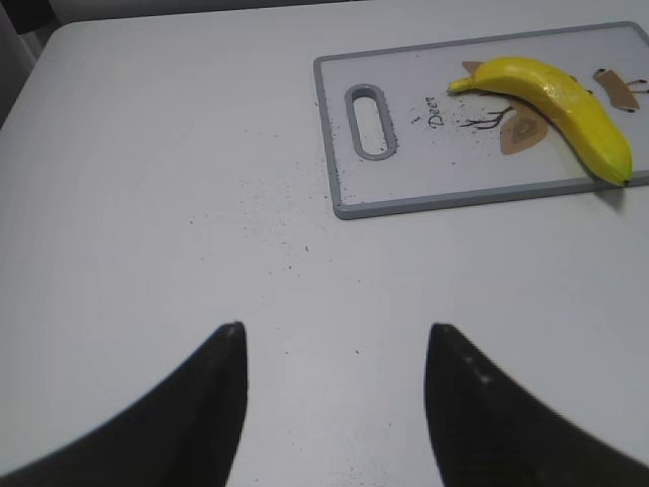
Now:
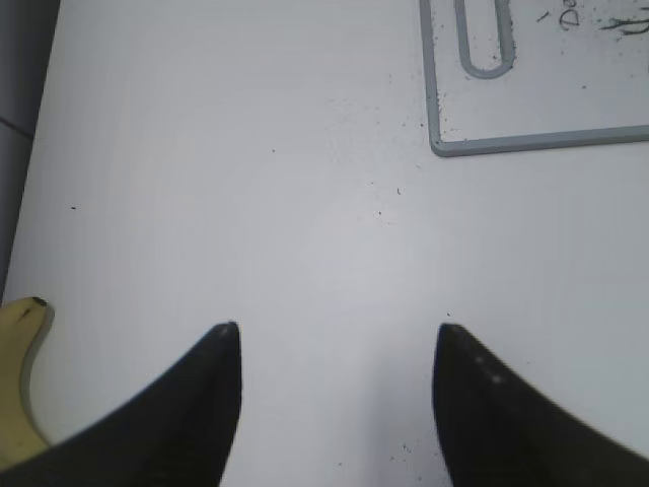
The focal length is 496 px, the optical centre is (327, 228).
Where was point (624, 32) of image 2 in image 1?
[477, 128]
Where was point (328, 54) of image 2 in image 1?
[244, 148]
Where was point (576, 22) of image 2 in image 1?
[441, 123]
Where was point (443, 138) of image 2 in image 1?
[344, 202]
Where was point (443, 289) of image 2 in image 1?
[351, 327]
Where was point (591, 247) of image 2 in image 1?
[478, 282]
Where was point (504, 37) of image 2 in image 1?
[387, 133]
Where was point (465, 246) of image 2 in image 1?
[369, 288]
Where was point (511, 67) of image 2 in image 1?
[395, 152]
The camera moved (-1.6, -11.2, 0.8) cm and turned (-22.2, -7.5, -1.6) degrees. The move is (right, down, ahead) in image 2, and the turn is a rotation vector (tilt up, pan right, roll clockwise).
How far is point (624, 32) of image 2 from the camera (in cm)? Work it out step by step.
Same point in image 1: (477, 128)
Lens distortion: small
Corrected for the turn = (477, 128) rotated by (22.2, 7.5, 1.6) degrees = (594, -109)
Parallax in y = -109 − 32 = -141 px
Pixels from centre = -109 − 228 = -337 px
Depth = (focal length × move down − pixels from centre × move ahead) ÷ parallax = (496 × (-11.2) − (-337) × 0.8) ÷ (-141) = (-5555.2 − (-269.6)) ÷ (-141) = -5285.6 ÷ (-141) = 37.5 cm
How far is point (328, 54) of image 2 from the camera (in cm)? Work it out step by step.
Same point in image 1: (244, 148)
Lens distortion: small
Corrected for the turn = (244, 148) rotated by (22.2, 7.5, 1.6) degrees = (308, -73)
Parallax in y = -73 − 54 = -127 px
Pixels from centre = -73 − 228 = -301 px
Depth = (focal length × move down − pixels from centre × move ahead) ÷ parallax = (496 × (-11.2) − (-301) × 0.8) ÷ (-127) = (-5555.2 − (-240.8)) ÷ (-127) = -5314.4 ÷ (-127) = 41.8 cm
